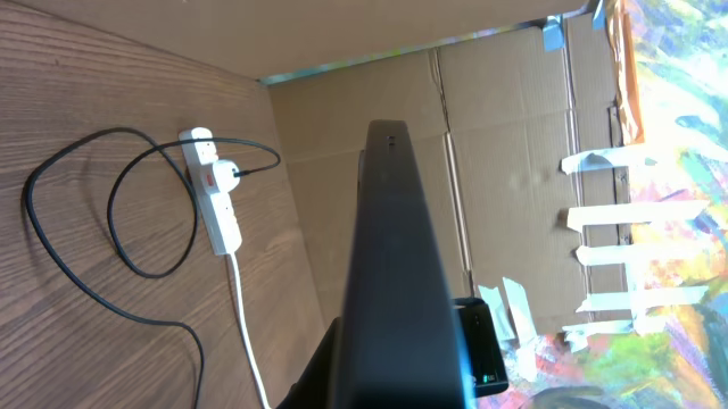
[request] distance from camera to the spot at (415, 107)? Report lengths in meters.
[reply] Approximately 0.941 m
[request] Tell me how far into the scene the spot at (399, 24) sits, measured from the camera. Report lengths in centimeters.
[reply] Approximately 68.6 cm
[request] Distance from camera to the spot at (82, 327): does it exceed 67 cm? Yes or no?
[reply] No
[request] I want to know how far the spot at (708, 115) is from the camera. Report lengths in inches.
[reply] Approximately 33.8 in
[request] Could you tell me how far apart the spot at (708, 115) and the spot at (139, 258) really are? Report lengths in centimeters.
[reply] Approximately 118.7 cm
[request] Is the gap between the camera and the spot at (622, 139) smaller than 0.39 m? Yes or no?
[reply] No
